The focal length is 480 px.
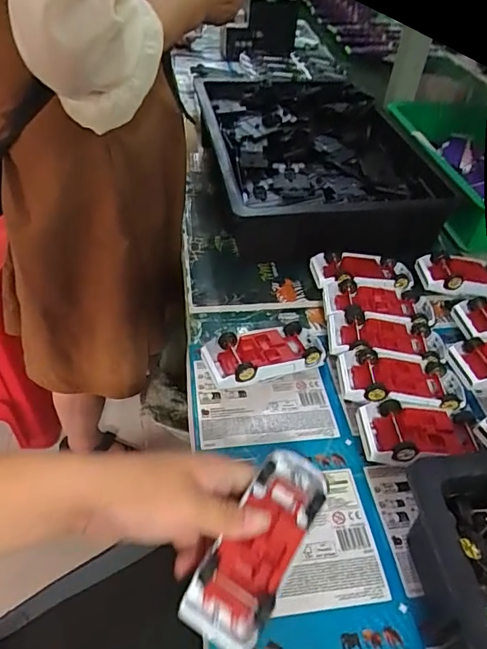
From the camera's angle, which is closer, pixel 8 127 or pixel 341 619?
pixel 341 619

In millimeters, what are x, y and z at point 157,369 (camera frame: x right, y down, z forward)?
(-183, 96, 1018)

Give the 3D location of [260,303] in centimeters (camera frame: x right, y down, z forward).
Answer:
(2.0, -2.5, 58.7)

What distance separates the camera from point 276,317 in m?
0.572

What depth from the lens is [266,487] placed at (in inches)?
13.98

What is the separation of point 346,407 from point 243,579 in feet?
0.690

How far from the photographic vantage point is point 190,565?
1.125 ft

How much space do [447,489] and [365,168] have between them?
21.36 inches

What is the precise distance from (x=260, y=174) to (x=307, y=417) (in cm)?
39.1

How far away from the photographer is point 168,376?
1.026 meters

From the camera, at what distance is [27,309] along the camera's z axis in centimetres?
64.8

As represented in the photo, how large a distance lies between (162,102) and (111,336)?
31.1 centimetres

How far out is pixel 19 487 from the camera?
0.960 feet

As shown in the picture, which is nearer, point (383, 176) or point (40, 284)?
point (40, 284)

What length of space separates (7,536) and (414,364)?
1.276 feet

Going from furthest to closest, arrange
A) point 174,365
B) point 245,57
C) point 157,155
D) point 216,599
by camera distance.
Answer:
point 245,57, point 174,365, point 157,155, point 216,599

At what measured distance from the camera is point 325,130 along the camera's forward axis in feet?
2.559

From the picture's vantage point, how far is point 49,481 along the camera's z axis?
0.296 meters

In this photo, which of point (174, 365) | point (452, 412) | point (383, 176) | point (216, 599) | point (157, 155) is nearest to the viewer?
point (216, 599)

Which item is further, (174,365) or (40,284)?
(174,365)

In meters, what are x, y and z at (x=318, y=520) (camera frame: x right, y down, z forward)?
(0.063, 0.164, 0.397)

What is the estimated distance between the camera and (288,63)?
1198 mm

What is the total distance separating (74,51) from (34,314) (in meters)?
0.357
